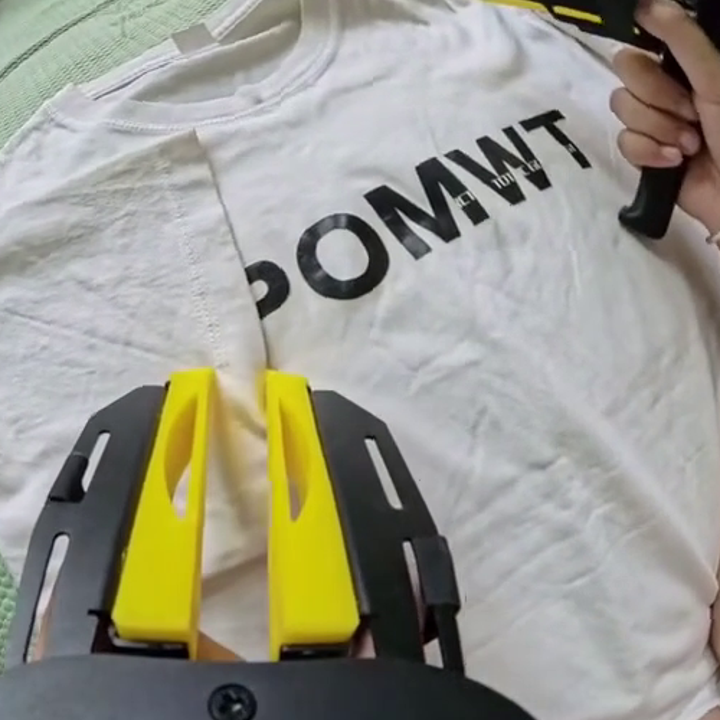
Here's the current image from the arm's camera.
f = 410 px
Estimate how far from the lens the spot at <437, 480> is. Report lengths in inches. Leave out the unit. 8.2
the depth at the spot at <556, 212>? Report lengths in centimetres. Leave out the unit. 25.1
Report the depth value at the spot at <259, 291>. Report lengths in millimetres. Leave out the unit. 225
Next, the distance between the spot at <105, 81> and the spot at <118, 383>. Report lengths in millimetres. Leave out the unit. 280
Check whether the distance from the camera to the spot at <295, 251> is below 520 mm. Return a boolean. True
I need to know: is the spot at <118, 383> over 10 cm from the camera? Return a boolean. True
